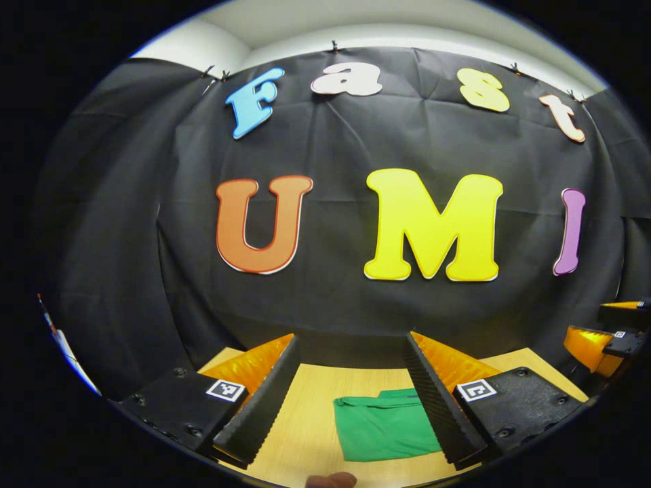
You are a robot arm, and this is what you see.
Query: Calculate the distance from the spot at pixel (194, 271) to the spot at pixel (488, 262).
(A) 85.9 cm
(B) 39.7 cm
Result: A
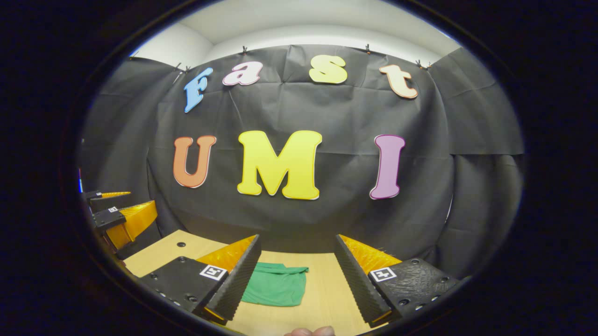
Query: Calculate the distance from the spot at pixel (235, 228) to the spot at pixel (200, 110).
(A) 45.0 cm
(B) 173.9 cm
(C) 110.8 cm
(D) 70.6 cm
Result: D
